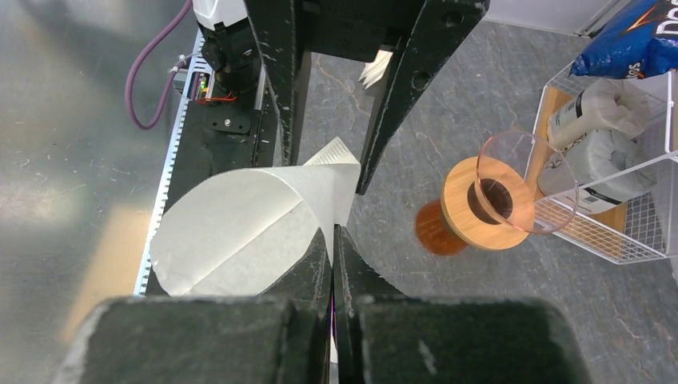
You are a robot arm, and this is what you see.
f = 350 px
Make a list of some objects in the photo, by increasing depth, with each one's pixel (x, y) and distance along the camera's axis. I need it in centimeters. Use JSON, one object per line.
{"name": "blue chip bag", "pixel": [641, 41], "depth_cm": 41.2}
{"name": "white paper roll", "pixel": [599, 154], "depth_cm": 49.6}
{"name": "white paper roll", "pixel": [620, 106], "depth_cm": 53.2}
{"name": "white wire basket", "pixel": [640, 230], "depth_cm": 59.5}

